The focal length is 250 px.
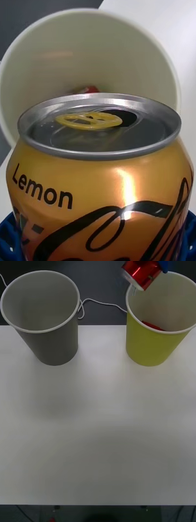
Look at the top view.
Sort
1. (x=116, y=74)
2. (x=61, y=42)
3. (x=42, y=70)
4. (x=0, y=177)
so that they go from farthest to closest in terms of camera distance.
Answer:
(x=0, y=177), (x=116, y=74), (x=42, y=70), (x=61, y=42)

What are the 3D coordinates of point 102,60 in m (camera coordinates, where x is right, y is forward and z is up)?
(0.008, 0.393, 0.109)

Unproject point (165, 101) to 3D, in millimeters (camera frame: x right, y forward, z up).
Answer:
(85, 314, 36)

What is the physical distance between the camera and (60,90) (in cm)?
46.3

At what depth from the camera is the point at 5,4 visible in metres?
1.41

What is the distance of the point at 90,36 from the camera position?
1.131 ft

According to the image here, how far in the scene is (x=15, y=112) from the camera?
30.1cm

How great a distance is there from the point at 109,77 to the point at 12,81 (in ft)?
0.59

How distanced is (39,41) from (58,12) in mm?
42

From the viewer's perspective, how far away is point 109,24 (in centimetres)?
32.1

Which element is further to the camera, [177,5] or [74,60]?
[177,5]

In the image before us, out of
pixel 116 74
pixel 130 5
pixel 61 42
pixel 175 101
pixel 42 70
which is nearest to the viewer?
pixel 175 101

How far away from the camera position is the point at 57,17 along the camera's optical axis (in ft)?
0.98

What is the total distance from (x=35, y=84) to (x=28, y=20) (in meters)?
1.21

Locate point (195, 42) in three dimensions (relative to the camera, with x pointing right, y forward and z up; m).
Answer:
(0.235, 0.597, 0.211)

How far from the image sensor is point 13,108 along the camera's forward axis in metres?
0.30

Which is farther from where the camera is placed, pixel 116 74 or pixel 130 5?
pixel 130 5

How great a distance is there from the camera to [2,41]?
4.448ft

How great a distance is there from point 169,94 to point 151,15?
0.37 meters

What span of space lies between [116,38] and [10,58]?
0.14 meters

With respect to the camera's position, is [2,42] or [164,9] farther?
[2,42]

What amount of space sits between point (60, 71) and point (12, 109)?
0.14 meters

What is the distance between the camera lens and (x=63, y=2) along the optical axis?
1465 millimetres
